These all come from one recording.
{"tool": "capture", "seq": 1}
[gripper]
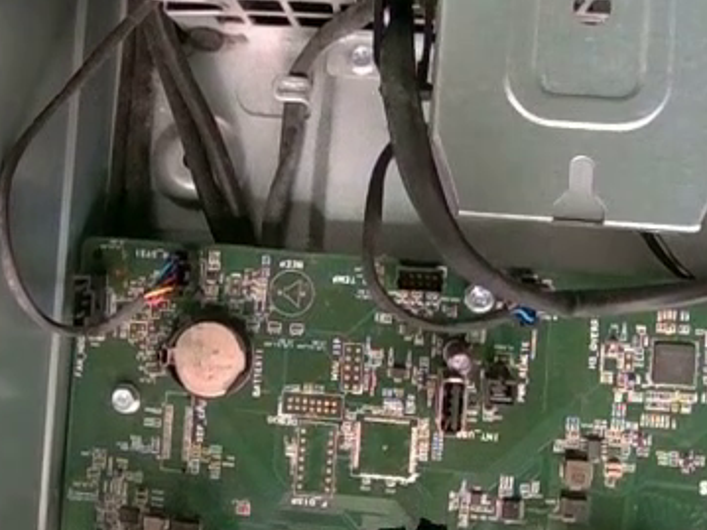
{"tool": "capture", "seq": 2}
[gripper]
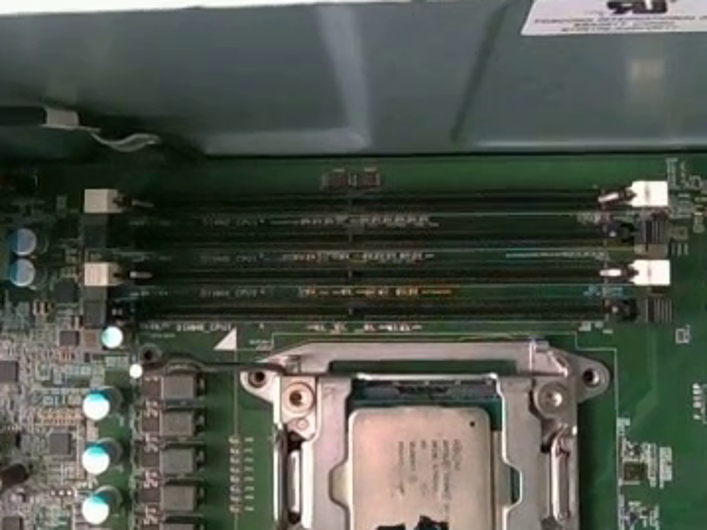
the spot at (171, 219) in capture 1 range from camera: 0.233 m
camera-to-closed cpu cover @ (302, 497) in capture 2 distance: 0.216 m
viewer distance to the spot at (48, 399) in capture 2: 0.229 m
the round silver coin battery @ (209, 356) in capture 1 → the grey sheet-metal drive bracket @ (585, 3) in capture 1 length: 0.131 m
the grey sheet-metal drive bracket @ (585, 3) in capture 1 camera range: 0.125 m
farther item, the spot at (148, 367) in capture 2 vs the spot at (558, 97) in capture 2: the spot at (148, 367) in capture 2
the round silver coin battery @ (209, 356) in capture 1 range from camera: 0.208 m
